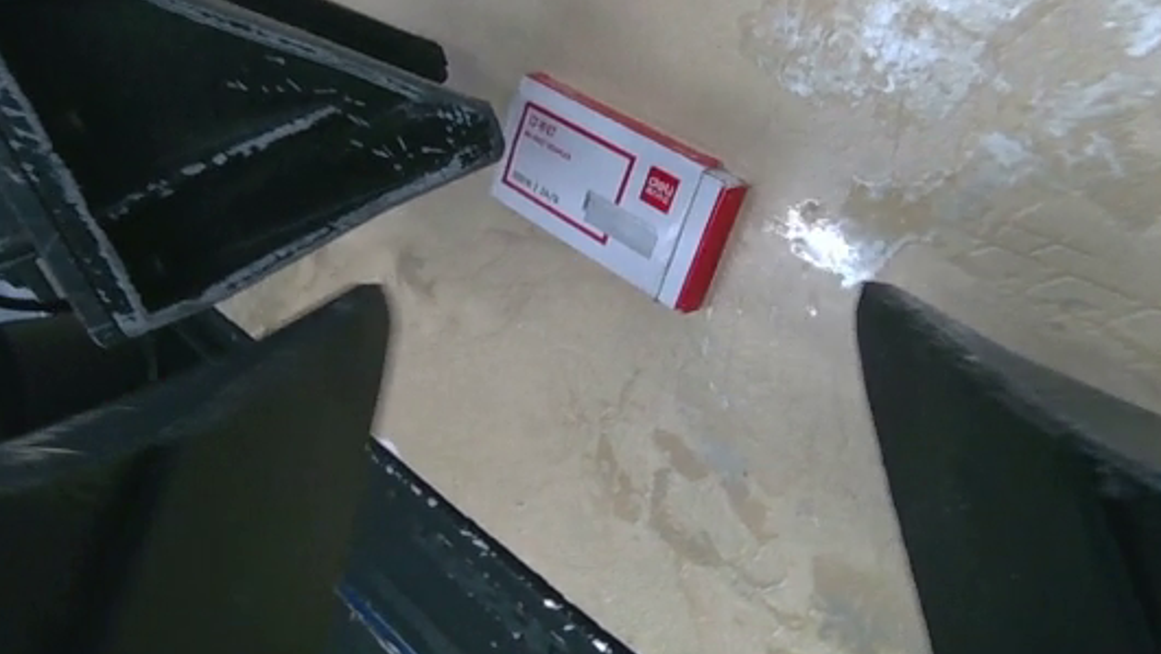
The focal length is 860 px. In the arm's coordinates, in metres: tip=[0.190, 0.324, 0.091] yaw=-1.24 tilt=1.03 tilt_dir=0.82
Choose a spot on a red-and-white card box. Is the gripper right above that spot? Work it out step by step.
Red-and-white card box: at (639, 200)
Where the gripper would land: (824, 270)
Offset right in the picture: about -0.048 m
Offset up in the picture: about 0.018 m
Picture right, in the arm's axes = (cos(yaw), sin(yaw)) = (cos(-1.24), sin(-1.24)) = (0.325, -0.946)
Picture up, in the arm's axes = (-sin(yaw), cos(yaw)) = (0.946, 0.325)
Move = offset right * picture right + offset up * picture up = -0.048 * (0.325, -0.946) + 0.018 * (0.946, 0.325) = (0.001, 0.051) m
New position = tip + move = (0.190, 0.324) + (0.001, 0.051) = (0.191, 0.375) m
Length of the move = sqrt(0.001^2 + 0.051^2) = 0.051 m
Lined up (within 0.02 m)? 0.051 >= 0.02, so no
